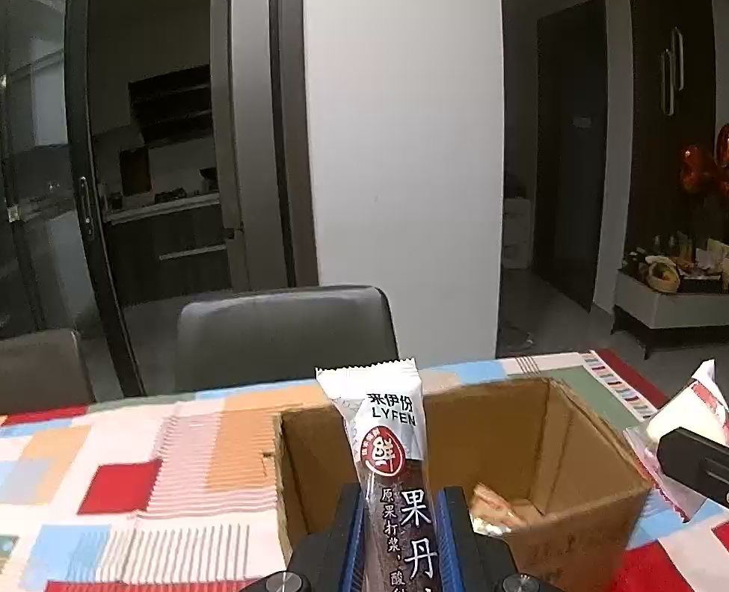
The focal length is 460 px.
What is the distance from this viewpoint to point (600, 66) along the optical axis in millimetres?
2297

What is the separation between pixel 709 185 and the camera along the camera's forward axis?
204.0 cm

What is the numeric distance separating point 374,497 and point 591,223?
2991 millimetres

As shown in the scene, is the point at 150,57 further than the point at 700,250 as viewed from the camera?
Yes

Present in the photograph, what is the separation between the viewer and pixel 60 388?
0.68 meters

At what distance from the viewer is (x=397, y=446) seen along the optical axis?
0.365 feet

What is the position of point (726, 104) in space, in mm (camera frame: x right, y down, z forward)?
(2148, -1337, 2016)

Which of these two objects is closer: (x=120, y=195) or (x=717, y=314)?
(x=717, y=314)

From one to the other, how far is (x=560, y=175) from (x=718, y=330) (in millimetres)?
1530

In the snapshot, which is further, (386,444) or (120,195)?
(120,195)

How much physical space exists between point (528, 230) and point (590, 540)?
11.593 feet

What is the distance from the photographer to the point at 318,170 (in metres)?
1.31

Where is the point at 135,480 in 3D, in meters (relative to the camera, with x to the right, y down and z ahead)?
(-0.284, 0.209, 0.477)

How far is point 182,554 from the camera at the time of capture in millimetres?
370

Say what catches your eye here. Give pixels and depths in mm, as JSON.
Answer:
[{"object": "open cardboard box", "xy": [563, 444], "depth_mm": 339}]

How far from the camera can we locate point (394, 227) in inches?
54.78

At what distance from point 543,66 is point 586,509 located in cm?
356.0

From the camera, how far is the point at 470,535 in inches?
3.35
